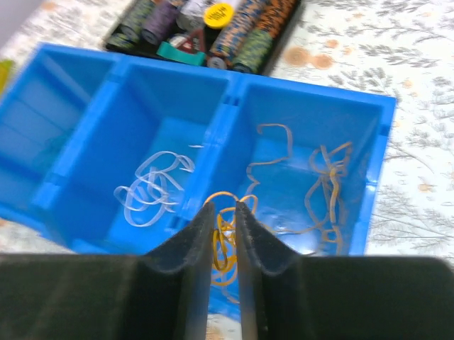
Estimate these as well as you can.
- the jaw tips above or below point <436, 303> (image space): above
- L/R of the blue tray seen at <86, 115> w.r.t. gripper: left
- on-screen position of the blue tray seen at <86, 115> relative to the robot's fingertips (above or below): above
